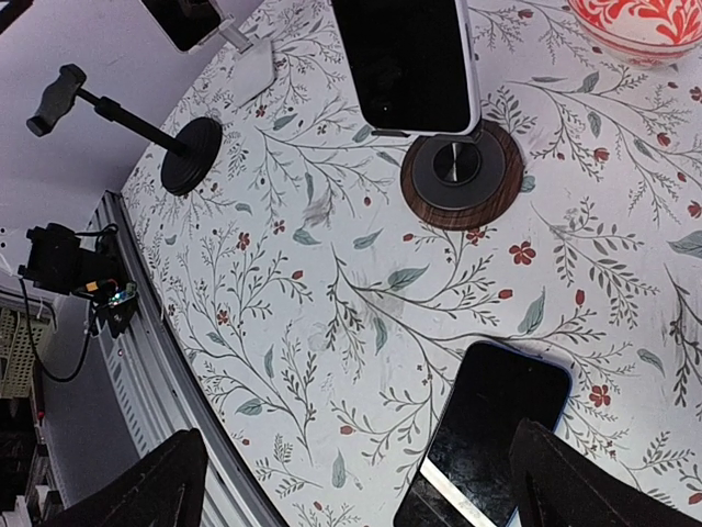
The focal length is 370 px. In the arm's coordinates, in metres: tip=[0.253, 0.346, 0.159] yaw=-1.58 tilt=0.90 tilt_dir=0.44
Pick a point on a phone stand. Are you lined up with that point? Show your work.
Phone stand: at (462, 181)
Going straight down, the gripper lands at: (468, 411)
Error right in the picture ~ 0.014 m
Error up in the picture ~ 0.152 m
Picture right, in the arm's axes = (cos(yaw), sin(yaw)) = (cos(-1.58), sin(-1.58)) = (-0.009, -1.000)
Picture up, in the arm's axes = (-sin(yaw), cos(yaw)) = (1.000, -0.009)
Move = error right * picture right + error up * picture up = 0.014 * (-0.009, -1.000) + 0.152 * (1.000, -0.009) = (0.152, -0.015) m
Goal = tip + move = (0.253, 0.346) + (0.152, -0.015) = (0.405, 0.331) m
Distance to move = sqrt(0.152**2 + (-0.015)**2) = 0.153 m
Lined up (within 0.02 m)? 0.153 >= 0.02, so no
